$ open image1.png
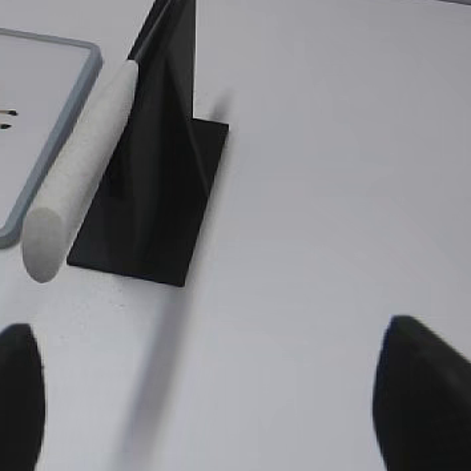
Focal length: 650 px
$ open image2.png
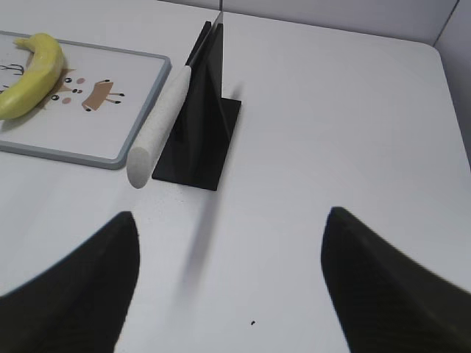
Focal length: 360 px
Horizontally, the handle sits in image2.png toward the left.
